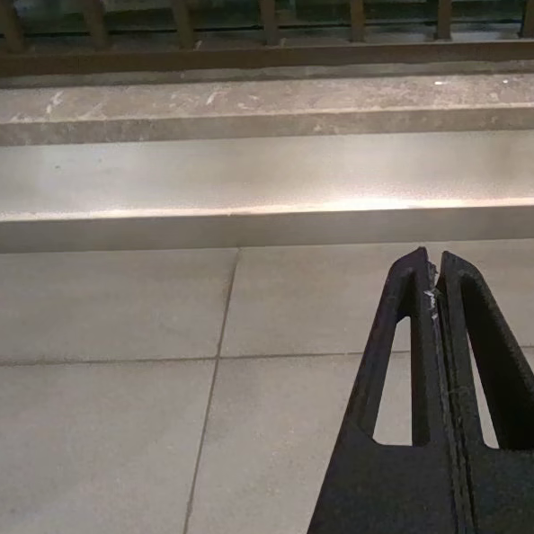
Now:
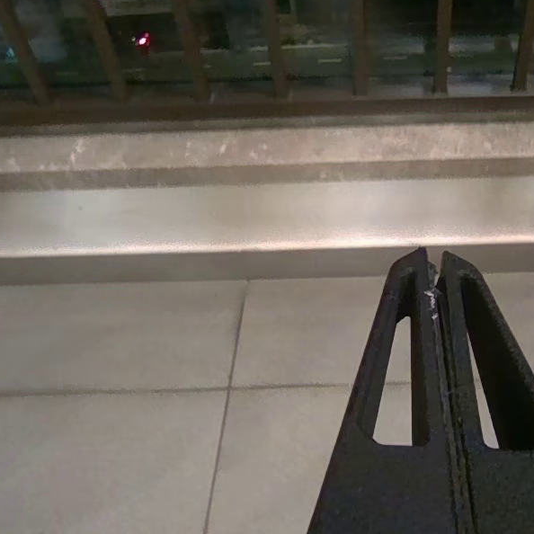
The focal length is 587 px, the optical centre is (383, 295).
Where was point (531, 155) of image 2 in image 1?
out of view
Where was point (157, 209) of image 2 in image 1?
[141, 169]
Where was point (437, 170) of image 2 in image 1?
[440, 122]
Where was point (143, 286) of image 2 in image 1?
[128, 254]
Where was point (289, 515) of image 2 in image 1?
[280, 490]
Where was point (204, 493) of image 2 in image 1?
[189, 468]
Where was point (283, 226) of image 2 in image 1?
[276, 187]
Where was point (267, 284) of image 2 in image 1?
[259, 251]
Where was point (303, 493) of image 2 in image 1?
[296, 468]
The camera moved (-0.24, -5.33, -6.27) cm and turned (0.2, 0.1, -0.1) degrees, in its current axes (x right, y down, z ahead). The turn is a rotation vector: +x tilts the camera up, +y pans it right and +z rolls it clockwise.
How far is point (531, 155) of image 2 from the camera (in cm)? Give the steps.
Same point in image 1: out of view, so can't triangulate
Depth by eye: about 90.6 cm
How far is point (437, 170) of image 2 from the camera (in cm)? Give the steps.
Same point in image 1: (440, 122)
Lens distortion: small
Corrected for the turn = (440, 122) rotated by (-0.2, -0.1, 0.1) degrees = (439, 124)
Parallax in y = 124 - 170 = -46 px
Pixels from centre = 124 - 295 = -171 px
Depth = (focal length * move down - pixels from centre * move ahead) / parallax = (587 * (-5.33) - (-171) * (-6.27)) / (-46) = (-3128.71 - 1072.17) / (-46) = -4200.88 / (-46) = 91.3 cm
